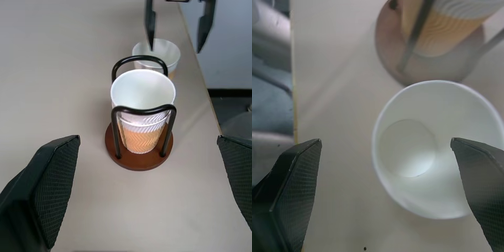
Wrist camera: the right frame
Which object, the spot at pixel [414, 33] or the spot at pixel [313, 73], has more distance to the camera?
spot at pixel [313, 73]
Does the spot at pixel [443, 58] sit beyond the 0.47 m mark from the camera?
No
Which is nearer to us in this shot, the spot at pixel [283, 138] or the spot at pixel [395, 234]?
spot at pixel [395, 234]
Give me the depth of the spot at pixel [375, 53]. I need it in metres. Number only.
0.204
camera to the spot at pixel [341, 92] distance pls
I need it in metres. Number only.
0.196
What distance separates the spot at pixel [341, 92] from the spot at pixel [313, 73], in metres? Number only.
0.033
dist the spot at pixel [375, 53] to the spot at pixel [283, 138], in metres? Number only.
0.260
